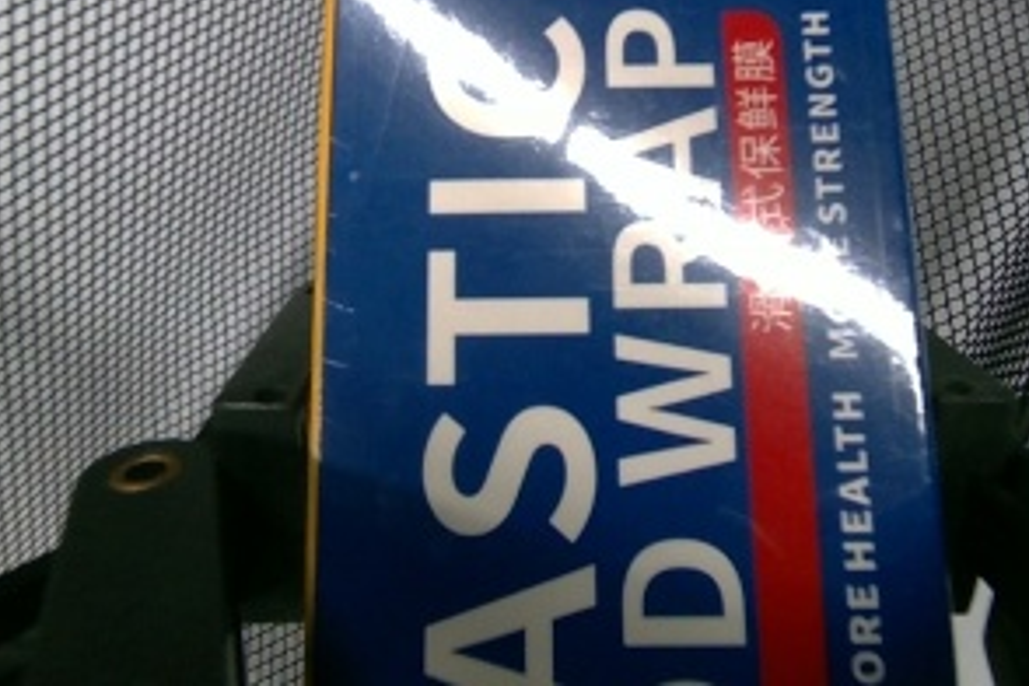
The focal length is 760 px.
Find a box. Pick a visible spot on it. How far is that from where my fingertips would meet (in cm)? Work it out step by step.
Where the fingertips would meet: pixel (573, 310), depth ≈ 11.2 cm
Box: pixel (614, 302), depth ≈ 6.9 cm
Forward = object depth - fingertip depth = 6.9 - 11.2 = -4.3 cm
Right of the fingertips ≈ 0.0 cm
Down from the fingertips ≈ -0.3 cm
Distance = sqrt(forward^2 + right^2 + down^2) = sqrt((-4.3)^2 + 0.0^2 + (-0.3)^2) = 4.3 cm
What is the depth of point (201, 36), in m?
0.25
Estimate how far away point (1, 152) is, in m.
0.26
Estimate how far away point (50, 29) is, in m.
0.27
